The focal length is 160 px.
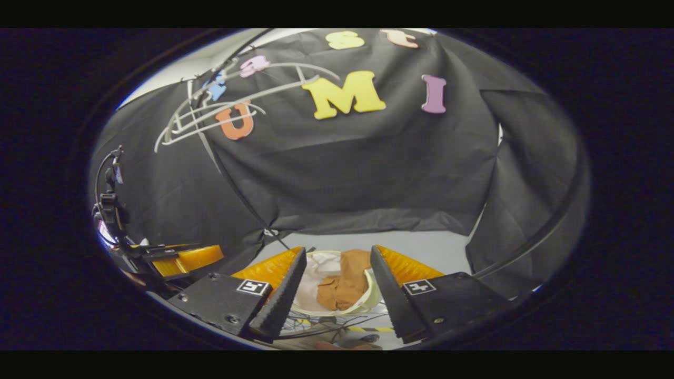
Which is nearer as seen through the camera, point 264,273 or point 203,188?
point 264,273

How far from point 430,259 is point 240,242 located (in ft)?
4.898

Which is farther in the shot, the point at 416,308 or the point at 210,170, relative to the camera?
the point at 210,170

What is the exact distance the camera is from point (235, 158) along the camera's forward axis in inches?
32.45

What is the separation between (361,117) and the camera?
2.286ft

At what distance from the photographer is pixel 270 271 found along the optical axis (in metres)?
0.102

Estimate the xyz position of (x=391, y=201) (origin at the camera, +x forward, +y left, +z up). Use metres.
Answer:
(1.082, -0.380, 0.003)

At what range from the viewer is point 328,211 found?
124.8cm

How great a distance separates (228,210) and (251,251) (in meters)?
0.560

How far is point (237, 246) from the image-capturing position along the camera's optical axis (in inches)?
45.37

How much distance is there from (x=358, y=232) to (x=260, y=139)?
39.88 inches

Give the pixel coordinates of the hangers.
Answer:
(214,109)

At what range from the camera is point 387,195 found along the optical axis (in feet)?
3.436

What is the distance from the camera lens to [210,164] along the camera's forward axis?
0.731 metres

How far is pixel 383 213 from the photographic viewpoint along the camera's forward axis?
1154 mm

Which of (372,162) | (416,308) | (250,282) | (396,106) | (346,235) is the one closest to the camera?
(416,308)

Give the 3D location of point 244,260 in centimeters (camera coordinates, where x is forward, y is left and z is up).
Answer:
(119.2, 87.4, -62.3)

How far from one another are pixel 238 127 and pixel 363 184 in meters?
0.908

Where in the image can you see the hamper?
(371, 297)
